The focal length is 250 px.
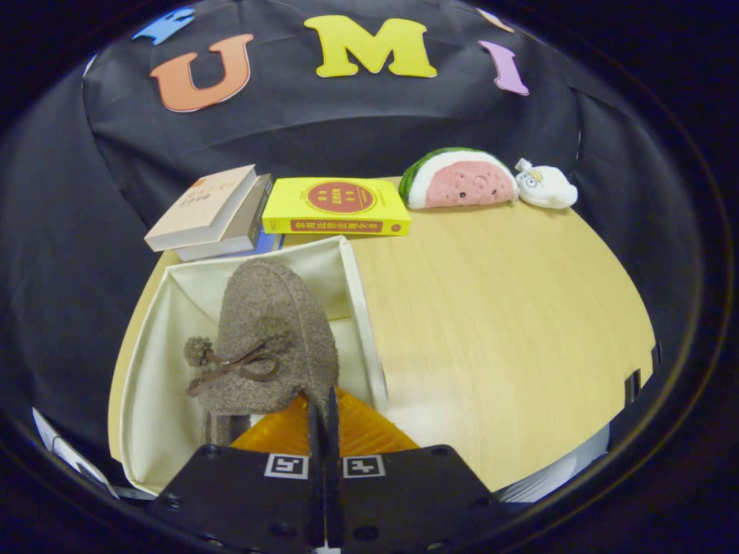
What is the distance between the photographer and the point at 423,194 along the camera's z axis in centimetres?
48.2

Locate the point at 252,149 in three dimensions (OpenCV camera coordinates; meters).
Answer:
(-0.322, -0.432, 0.572)

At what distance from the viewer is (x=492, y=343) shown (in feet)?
0.978

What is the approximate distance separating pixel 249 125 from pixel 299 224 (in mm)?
454

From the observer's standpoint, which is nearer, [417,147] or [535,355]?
[535,355]

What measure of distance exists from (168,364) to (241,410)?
0.133 meters

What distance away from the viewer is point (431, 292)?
36.7 centimetres

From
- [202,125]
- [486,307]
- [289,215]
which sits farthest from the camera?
[202,125]

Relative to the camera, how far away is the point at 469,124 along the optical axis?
24.15 inches

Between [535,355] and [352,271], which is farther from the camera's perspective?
[535,355]

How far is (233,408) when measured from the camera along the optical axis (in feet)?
0.328

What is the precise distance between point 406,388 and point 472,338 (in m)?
0.117

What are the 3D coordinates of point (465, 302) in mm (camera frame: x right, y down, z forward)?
(145, 42, 352)

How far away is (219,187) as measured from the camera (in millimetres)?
413

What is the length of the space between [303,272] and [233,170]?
47.7cm

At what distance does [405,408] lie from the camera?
0.242 metres

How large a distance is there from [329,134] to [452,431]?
0.798 meters

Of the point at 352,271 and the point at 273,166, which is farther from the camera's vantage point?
the point at 273,166

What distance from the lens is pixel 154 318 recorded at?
0.522ft

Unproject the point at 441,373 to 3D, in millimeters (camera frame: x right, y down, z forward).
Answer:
(91, 133, 273)

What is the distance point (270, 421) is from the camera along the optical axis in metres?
0.091

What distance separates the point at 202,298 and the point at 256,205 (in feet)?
0.882

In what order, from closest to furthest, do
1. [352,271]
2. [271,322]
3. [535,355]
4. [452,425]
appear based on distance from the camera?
[271,322], [352,271], [452,425], [535,355]
